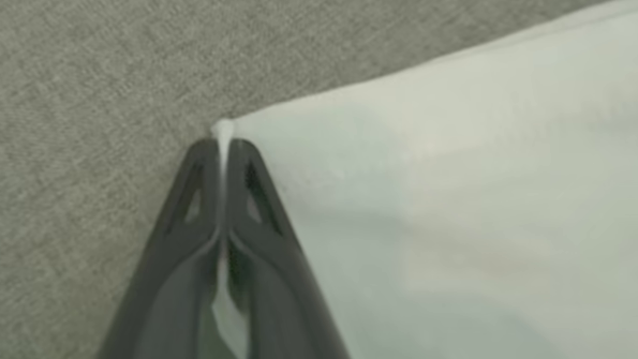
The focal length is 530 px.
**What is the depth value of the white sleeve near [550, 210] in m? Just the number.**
0.109

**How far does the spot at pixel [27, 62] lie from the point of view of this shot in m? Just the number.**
0.101

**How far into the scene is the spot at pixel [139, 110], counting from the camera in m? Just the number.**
0.100

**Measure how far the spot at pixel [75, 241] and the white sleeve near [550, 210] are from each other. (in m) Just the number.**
0.089

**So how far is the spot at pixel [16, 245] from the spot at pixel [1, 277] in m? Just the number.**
0.006

